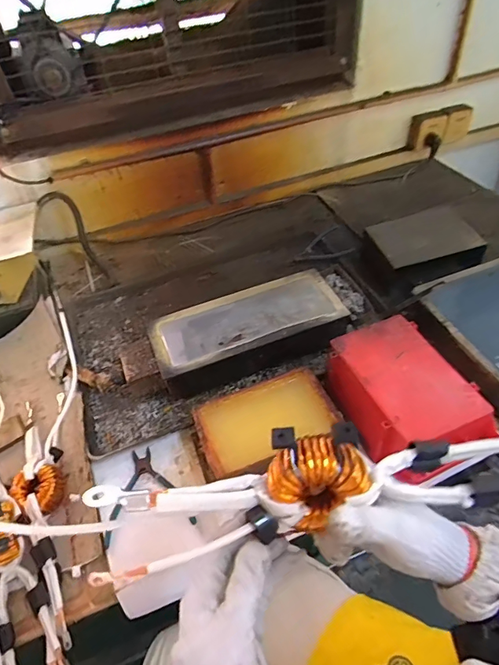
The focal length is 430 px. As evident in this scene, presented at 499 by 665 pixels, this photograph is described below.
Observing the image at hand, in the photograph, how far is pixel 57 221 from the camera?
42.27 inches

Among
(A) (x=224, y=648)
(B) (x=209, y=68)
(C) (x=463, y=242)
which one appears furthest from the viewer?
(B) (x=209, y=68)

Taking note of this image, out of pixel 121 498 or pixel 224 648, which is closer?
pixel 224 648

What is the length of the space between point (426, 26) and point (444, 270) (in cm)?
63.4

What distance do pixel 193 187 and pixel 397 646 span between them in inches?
41.02

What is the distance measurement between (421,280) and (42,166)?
2.907 feet

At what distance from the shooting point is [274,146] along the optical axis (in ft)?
3.768

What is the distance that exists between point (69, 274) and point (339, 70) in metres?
0.837

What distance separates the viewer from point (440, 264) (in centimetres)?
90.2

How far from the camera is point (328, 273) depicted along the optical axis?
0.861m

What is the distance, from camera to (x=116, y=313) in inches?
36.44

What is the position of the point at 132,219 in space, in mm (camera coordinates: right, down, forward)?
(-315, -304, 1151)

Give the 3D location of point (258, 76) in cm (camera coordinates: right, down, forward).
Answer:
(2.2, -61.8, 103.0)

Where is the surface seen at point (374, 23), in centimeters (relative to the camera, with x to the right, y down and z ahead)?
(30.7, -76.1, 105.4)

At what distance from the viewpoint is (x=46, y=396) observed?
2.631 ft

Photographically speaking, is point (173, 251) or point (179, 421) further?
point (173, 251)

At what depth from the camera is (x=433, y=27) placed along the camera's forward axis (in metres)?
1.057

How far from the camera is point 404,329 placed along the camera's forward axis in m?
0.687

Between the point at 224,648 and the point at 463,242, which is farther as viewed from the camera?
the point at 463,242

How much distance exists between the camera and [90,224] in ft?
3.570

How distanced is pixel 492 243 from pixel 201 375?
974 millimetres

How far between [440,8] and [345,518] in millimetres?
1229

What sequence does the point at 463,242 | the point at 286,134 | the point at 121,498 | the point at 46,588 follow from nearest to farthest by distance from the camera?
1. the point at 121,498
2. the point at 46,588
3. the point at 463,242
4. the point at 286,134
